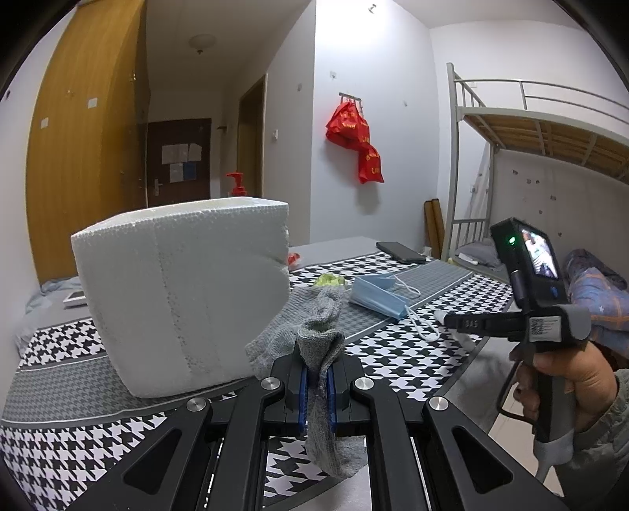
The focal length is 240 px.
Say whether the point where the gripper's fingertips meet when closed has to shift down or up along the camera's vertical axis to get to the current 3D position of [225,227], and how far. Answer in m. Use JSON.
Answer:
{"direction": "up", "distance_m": 0.068}

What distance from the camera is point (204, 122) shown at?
295.9 centimetres

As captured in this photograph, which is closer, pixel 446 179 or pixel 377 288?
pixel 377 288

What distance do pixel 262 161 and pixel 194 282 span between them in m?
2.16

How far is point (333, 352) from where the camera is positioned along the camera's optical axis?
0.09m

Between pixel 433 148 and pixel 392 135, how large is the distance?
69.7cm

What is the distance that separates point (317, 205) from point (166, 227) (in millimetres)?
1462

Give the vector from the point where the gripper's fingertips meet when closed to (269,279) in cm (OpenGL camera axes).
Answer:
(-3.8, 3.0, -6.5)

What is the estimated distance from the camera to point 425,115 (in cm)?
185.9

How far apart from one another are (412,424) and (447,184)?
2.73m

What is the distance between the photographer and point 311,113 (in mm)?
1304

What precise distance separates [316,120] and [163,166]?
2.85m

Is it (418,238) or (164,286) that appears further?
(418,238)

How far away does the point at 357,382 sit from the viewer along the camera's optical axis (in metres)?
0.08

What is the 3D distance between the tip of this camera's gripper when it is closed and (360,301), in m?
0.23

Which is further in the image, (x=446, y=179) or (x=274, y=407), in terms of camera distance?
(x=446, y=179)

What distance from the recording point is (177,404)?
6.86 inches

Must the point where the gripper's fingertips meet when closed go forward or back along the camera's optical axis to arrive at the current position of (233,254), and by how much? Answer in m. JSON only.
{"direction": "forward", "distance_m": 0.043}

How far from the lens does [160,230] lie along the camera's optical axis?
13.8cm

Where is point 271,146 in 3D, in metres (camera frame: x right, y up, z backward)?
(-0.384, 1.085, -1.828)

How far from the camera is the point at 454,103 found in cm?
106.0

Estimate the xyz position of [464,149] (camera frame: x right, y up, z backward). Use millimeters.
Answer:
(1503, 1261, -1890)

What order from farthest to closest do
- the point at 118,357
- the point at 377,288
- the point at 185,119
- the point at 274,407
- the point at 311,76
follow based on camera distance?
1. the point at 185,119
2. the point at 311,76
3. the point at 377,288
4. the point at 118,357
5. the point at 274,407

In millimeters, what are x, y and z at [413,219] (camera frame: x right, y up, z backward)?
(944, 523, -2176)

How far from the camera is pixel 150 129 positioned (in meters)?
2.52

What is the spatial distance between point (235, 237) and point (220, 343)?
9.1 cm

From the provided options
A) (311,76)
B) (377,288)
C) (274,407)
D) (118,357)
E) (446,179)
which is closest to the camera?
(274,407)
